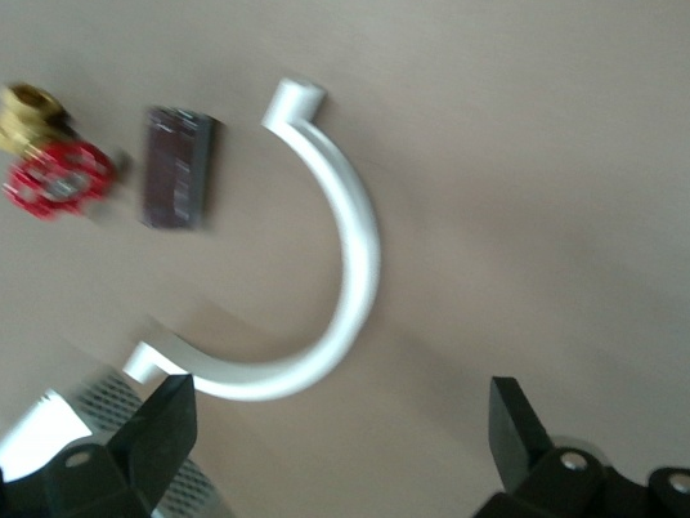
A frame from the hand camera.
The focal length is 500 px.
Would a sideways shift to the camera's left take the gripper away from or toward the dark brown electrolytic capacitor @ column 179, row 134?
Toward
If you swept your eyes up from the bottom edge of the picture, which of the dark brown electrolytic capacitor @ column 179, row 134 or the white curved strip @ column 161, row 353 would you come to first?
The white curved strip
